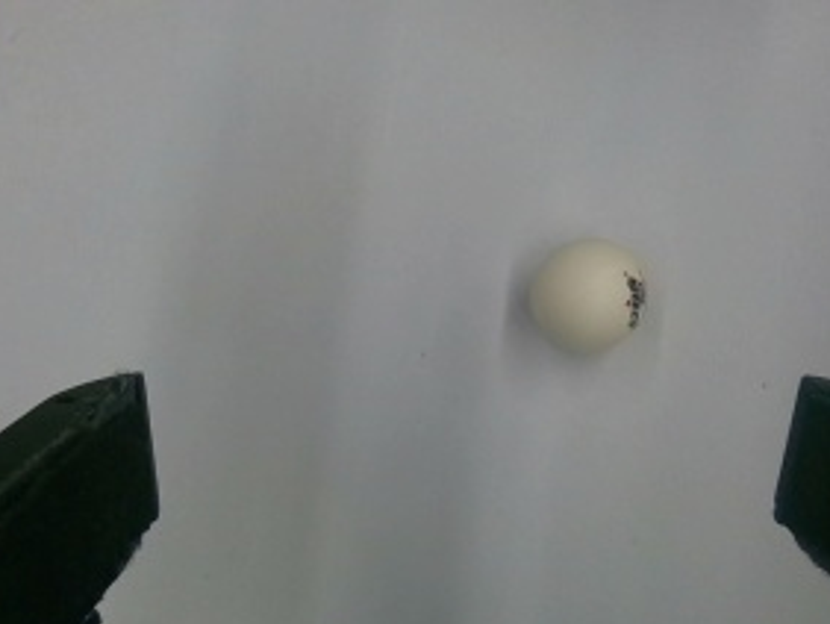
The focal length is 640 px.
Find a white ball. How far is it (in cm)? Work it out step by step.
Pixel: (590, 292)
Opposite edges: (548, 337), (628, 257)
Size in pixels = √((628 − 548)² + (337 − 257)²) = 113 px
Physical size ≈ 3.7 cm
Depth = focal length × physical size ÷ size in pixels = 640 × 3.7 ÷ 113 = 21.0 cm
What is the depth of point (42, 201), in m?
0.307
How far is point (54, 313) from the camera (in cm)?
29.9
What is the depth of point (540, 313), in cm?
22.4
